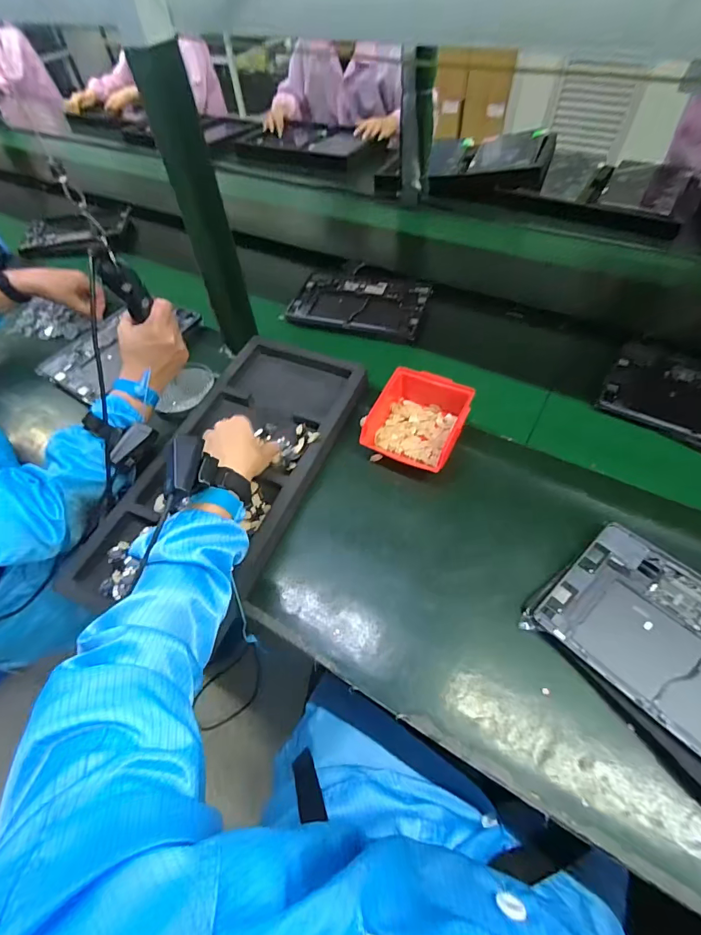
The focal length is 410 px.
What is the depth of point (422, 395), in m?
0.57
